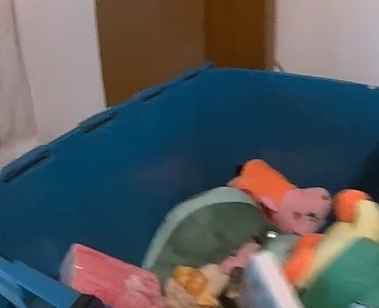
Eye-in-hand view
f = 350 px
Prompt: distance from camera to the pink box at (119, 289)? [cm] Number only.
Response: 35.1

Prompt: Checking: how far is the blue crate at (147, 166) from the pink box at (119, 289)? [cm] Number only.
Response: 20.8

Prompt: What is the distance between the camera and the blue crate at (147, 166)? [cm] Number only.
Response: 51.8

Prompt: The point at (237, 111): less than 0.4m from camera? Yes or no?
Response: No.

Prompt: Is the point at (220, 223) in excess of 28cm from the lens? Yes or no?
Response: Yes.

